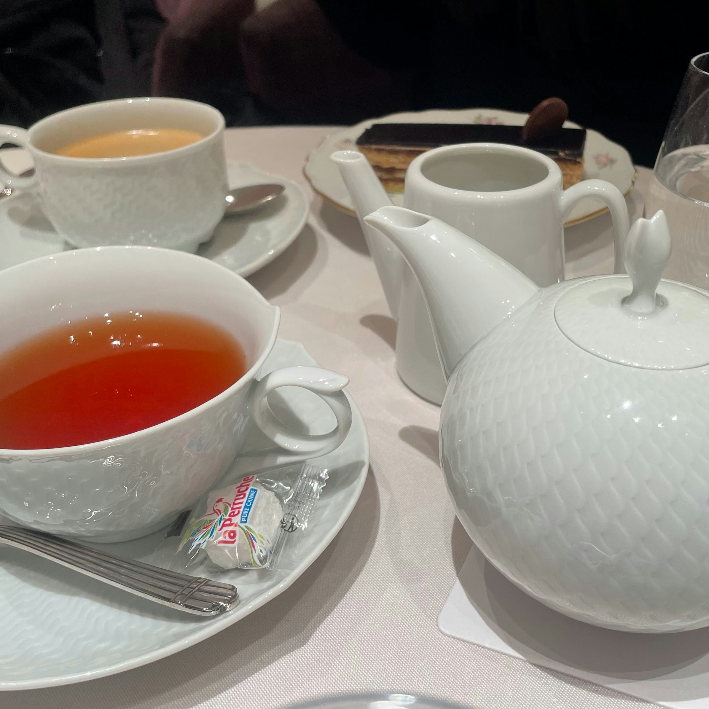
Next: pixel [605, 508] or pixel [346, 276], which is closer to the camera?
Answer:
pixel [605, 508]
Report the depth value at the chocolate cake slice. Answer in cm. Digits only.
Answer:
40.5
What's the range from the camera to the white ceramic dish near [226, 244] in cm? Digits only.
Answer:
38.7
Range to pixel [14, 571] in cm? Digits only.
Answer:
23.3
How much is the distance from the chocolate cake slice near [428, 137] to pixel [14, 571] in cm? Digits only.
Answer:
26.0
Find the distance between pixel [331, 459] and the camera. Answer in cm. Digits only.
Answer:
25.9
